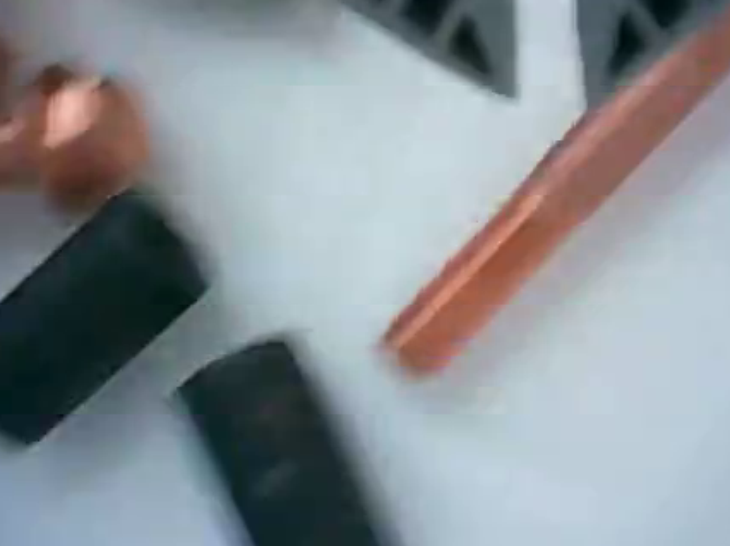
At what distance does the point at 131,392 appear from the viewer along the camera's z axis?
0.20 m

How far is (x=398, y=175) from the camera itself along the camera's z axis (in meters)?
0.21

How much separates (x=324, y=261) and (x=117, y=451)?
0.07 meters

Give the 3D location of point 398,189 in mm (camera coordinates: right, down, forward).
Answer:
(9, -23, 212)

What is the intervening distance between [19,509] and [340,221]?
114 millimetres

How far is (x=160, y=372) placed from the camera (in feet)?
0.67

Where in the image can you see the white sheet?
(655,524)

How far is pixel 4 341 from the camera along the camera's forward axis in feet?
0.56

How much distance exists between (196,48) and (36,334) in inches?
3.15

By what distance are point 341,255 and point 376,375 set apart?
0.04 m

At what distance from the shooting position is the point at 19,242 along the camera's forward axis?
0.621 feet

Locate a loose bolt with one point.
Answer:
[571,182]

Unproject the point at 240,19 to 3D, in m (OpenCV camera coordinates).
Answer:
(-0.031, -0.064, 0.193)

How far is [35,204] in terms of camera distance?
0.618 feet

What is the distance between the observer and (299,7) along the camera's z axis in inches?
7.71

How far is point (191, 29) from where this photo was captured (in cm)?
19.1
